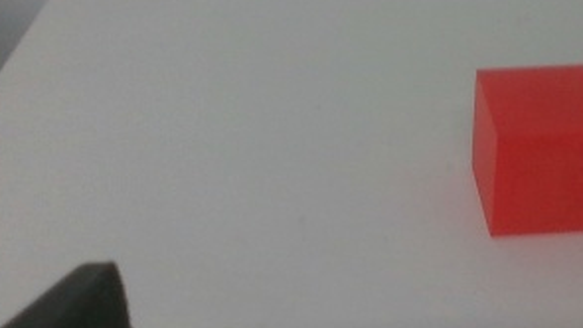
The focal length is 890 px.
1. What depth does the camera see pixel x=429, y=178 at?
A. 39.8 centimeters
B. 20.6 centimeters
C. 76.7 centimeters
A.
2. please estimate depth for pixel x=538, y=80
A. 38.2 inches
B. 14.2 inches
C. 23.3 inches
B.
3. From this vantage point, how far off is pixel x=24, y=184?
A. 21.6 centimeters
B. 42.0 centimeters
B.
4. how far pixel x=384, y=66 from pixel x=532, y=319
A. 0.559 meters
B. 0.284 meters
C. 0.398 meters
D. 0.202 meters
D.
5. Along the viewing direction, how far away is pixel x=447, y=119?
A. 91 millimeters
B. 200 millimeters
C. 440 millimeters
C.
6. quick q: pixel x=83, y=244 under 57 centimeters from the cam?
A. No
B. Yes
B.
